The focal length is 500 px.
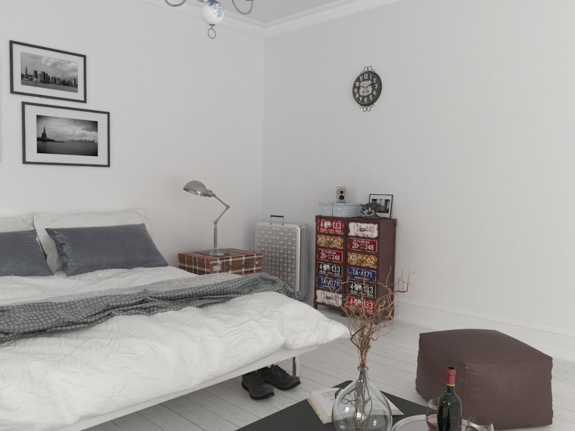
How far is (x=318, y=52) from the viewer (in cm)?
515

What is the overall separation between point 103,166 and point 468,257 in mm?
3224

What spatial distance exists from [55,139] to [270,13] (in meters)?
2.56

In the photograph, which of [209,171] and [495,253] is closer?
[495,253]

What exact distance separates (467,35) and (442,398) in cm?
329

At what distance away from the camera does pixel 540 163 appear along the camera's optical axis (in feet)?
12.1

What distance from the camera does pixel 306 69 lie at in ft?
17.3

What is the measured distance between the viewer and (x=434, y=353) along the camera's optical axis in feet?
8.87

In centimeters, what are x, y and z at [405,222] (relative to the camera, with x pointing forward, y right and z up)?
(451, 107, -6)

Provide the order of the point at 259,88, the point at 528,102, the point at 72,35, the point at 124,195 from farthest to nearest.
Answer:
1. the point at 259,88
2. the point at 124,195
3. the point at 72,35
4. the point at 528,102

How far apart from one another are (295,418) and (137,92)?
11.7 ft

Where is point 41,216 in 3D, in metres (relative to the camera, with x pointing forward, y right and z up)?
(3.95, -1.95, -0.01)

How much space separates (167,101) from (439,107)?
8.34 feet

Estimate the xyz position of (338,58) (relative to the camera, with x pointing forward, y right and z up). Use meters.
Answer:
(4.97, 0.51, 1.57)

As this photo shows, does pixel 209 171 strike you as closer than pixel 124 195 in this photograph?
No

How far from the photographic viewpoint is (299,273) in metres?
5.13

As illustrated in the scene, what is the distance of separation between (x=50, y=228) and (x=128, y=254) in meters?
0.64

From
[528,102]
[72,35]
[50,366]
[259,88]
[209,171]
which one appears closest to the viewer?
[50,366]

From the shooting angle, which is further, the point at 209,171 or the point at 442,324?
the point at 209,171

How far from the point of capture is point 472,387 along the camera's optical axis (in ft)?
8.09

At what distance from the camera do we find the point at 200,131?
5134mm

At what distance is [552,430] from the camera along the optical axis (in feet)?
8.34

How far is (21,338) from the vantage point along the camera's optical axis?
7.31 feet
